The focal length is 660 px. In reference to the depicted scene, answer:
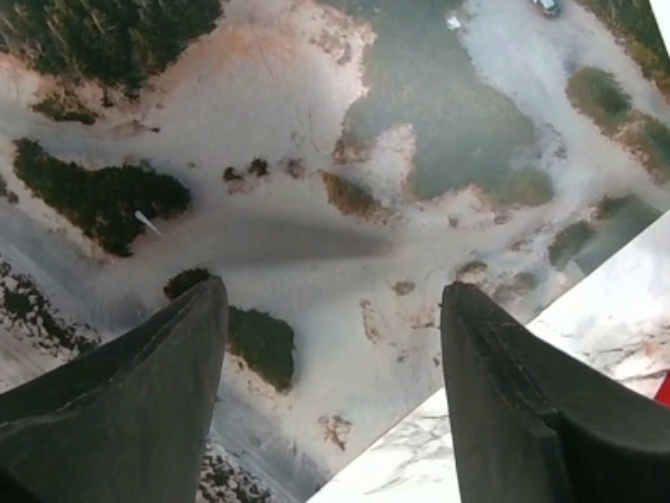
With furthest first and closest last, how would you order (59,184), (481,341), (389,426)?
1. (389,426)
2. (59,184)
3. (481,341)

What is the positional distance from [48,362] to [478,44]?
11.8 cm

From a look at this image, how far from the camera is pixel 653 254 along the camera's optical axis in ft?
0.67

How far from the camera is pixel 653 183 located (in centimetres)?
17.9

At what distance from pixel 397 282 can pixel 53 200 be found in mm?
83

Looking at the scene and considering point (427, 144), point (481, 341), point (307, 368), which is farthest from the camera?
point (307, 368)

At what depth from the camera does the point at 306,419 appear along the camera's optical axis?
18.5 centimetres

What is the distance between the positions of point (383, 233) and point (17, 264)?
0.262 feet

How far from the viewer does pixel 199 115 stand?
131 millimetres

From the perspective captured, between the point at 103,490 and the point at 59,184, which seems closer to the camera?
the point at 103,490

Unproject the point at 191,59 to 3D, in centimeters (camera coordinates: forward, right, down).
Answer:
(12.4, -2.7, -3.6)

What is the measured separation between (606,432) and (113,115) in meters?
0.10

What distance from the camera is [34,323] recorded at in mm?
144

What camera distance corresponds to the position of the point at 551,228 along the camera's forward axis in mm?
176

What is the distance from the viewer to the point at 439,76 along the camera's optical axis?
142 millimetres

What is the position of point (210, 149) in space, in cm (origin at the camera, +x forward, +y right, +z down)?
(13.5, -2.5, -2.1)

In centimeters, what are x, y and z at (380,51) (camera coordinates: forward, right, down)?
(13.4, 0.9, -4.1)

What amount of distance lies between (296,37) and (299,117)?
17 millimetres

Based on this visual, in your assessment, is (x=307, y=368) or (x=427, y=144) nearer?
(x=427, y=144)

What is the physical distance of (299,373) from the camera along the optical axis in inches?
6.91

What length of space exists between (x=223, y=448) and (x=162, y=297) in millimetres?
53

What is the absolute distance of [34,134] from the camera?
12.3 centimetres

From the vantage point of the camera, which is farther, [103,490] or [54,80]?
[54,80]
